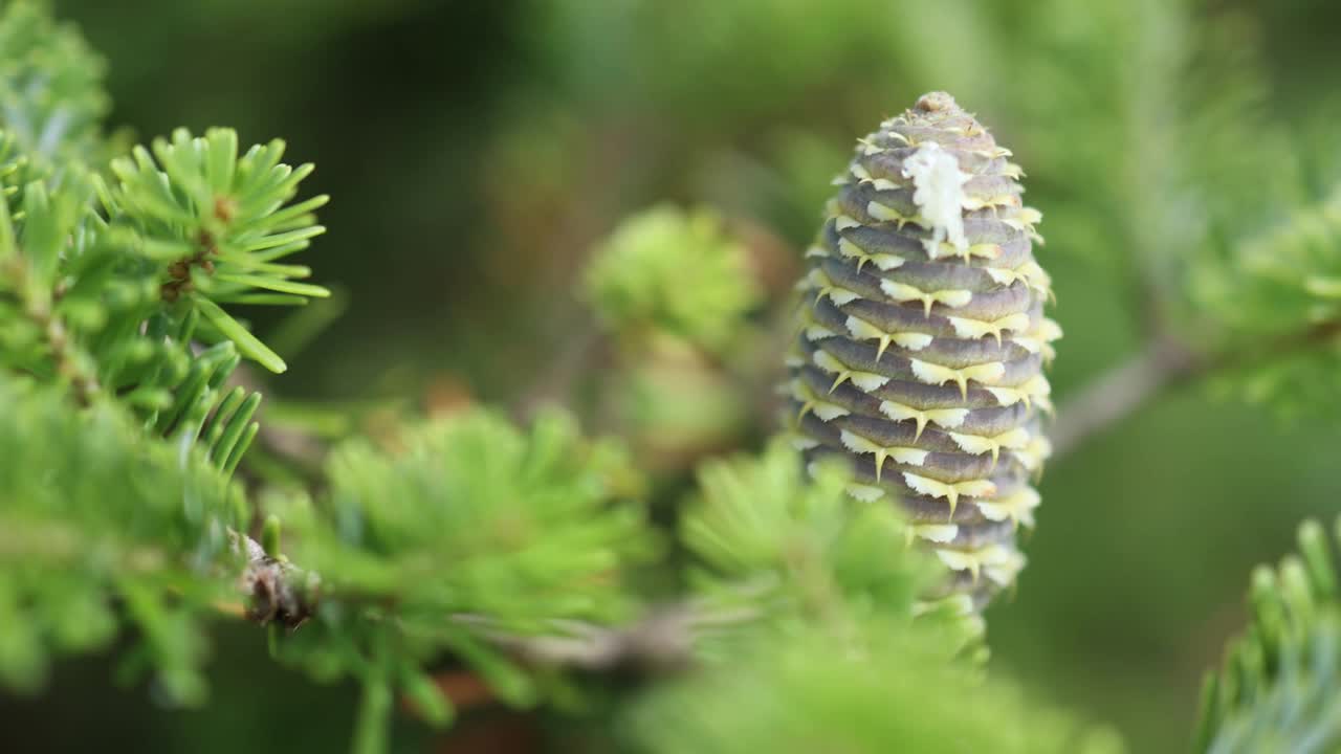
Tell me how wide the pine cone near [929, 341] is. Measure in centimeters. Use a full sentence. The pine cone near [929, 341] is approximately 3.1 cm in width.
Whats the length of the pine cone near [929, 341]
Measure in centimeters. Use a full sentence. Judging from the image, the pine cone near [929, 341] is about 5.8 cm long.
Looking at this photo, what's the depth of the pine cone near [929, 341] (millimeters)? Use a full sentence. The estimated depth of the pine cone near [929, 341] from the camera is 197 mm.
